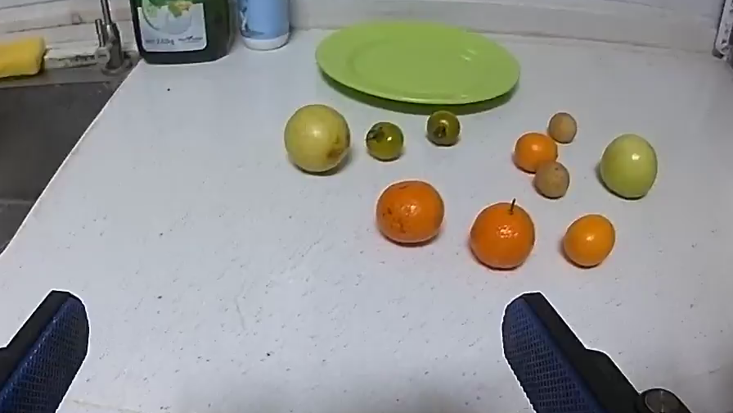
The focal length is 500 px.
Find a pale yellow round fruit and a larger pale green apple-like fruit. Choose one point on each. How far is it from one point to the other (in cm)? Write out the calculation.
Pale yellow round fruit: pixel (316, 138), depth: about 35.7 cm
Larger pale green apple-like fruit: pixel (627, 166), depth: about 32.2 cm
Offset in the image plane: about 23.8 cm
Depth offset = 35.7 - 32.2 = 3.5 cm
Total distance = sqrt(offset in the image plane^2 + depth offset^2) = sqrt(23.8^2 + 3.5^2) = 24.1 cm
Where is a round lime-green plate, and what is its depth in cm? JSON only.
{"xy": [418, 64], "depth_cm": 53.9}
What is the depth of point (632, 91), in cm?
49.6
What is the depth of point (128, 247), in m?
0.315
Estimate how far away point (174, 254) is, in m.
0.310
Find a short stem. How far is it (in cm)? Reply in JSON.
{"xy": [512, 210], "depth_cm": 28.0}
